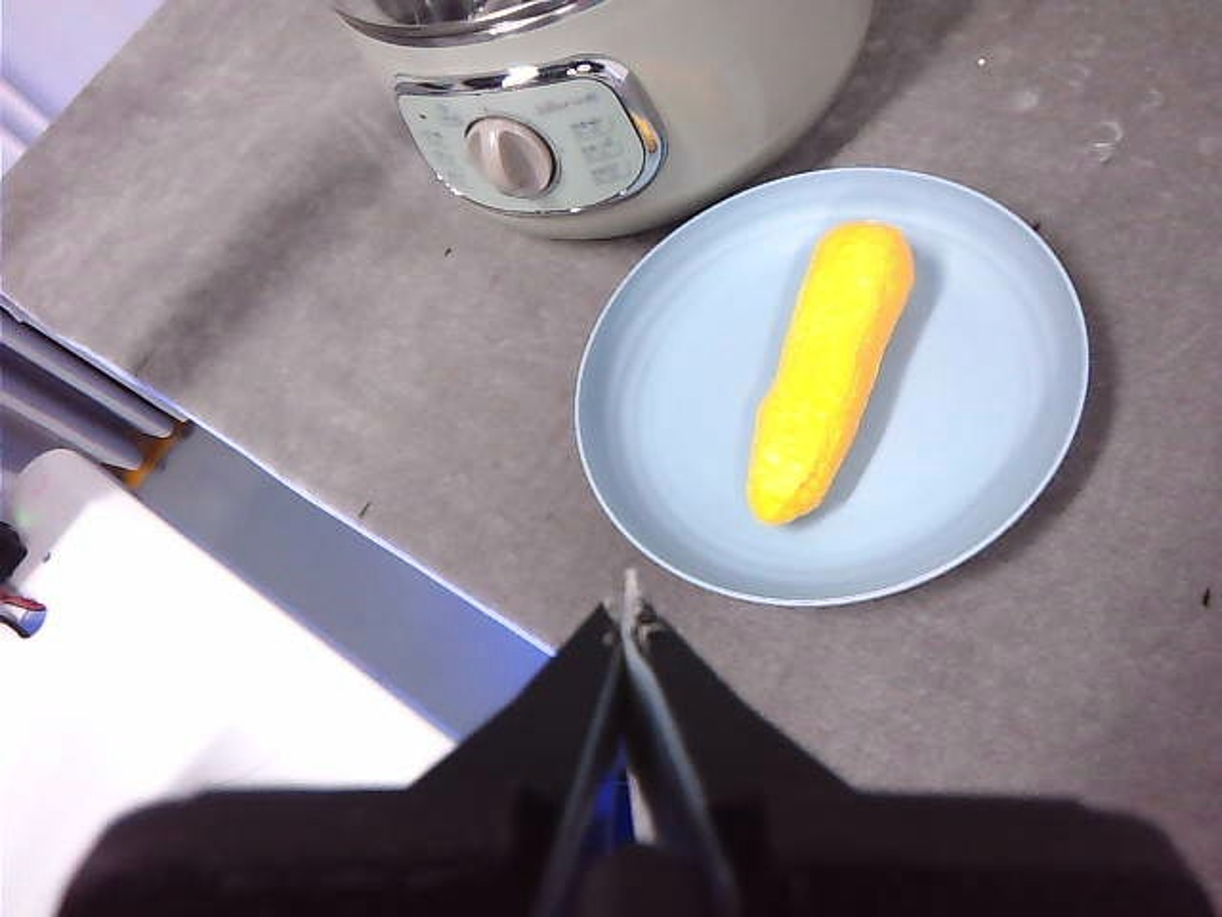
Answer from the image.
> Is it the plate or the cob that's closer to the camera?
Of the cob and the plate, the one nearer the lens is the cob.
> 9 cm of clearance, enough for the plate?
no
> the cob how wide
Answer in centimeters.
The breadth of the cob is about 3.8 cm.
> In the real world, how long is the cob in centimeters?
Judging from the image, the cob is about 13.0 cm long.
